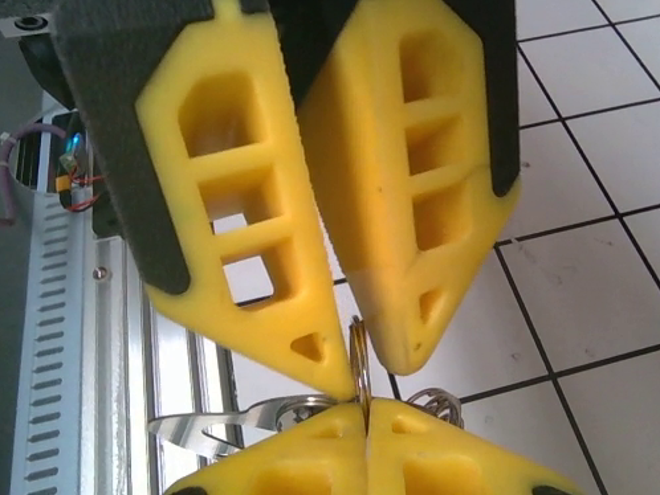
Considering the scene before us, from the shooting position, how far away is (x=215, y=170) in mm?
70

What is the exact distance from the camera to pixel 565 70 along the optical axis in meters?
0.459

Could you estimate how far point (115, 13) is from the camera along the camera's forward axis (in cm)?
6.2

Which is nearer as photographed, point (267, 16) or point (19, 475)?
point (267, 16)

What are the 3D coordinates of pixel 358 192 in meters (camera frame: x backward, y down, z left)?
(-0.091, -0.010, -0.005)

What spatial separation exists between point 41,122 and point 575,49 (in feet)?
1.589

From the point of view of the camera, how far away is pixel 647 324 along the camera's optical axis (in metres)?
0.342

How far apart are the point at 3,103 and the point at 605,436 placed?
1.772 ft

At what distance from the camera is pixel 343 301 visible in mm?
363

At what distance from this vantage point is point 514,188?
9.0 cm

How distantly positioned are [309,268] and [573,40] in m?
0.502

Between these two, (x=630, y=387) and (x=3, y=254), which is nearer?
(x=630, y=387)

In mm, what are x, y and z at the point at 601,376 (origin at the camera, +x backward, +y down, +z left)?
(-328, 83, -174)

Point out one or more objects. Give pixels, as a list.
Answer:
- little wire ring (436, 403)
- small greyish metal keys (236, 421)
- thin brass-coloured oval keyring (358, 360)

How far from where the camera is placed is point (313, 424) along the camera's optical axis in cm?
8.2

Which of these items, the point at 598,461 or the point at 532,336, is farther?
the point at 532,336

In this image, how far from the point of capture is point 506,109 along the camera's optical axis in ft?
0.280

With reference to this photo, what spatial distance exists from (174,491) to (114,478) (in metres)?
0.292
